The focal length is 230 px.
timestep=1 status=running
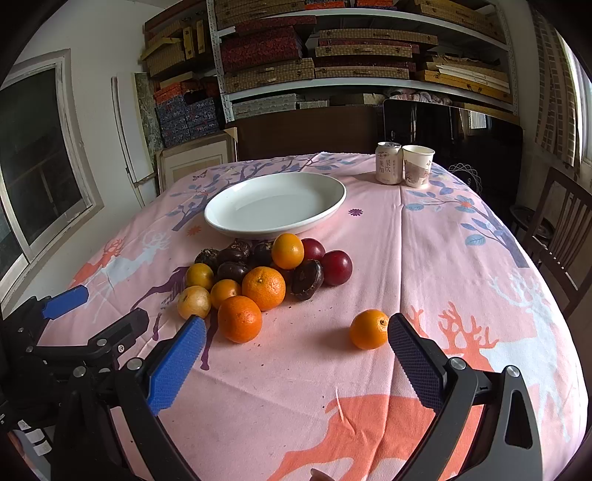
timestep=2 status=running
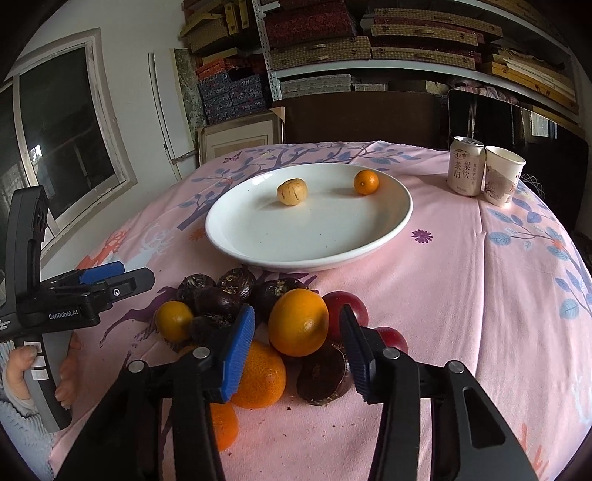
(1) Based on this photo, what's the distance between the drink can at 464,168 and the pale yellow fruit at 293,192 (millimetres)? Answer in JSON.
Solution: {"answer_mm": 271}
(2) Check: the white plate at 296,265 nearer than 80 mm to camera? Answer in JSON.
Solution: {"answer": false}
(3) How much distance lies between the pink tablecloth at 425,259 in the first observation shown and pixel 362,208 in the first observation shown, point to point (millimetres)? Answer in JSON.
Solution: {"answer_mm": 162}
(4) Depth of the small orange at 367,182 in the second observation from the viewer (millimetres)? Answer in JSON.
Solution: {"answer_mm": 296}
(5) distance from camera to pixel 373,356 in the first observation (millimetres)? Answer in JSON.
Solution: {"answer_mm": 180}
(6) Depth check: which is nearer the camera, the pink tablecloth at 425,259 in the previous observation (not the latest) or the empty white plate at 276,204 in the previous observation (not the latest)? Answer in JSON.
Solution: {"answer": "pink tablecloth"}
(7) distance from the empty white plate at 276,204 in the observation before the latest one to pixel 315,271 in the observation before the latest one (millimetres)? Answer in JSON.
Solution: {"answer_mm": 233}
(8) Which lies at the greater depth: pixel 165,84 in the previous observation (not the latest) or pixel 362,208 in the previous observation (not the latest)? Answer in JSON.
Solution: {"answer": "pixel 165,84 in the previous observation (not the latest)"}
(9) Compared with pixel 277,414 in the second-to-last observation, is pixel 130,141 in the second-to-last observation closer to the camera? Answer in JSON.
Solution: {"answer": false}
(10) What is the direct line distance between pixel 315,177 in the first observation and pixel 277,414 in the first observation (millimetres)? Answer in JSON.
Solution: {"answer_mm": 434}
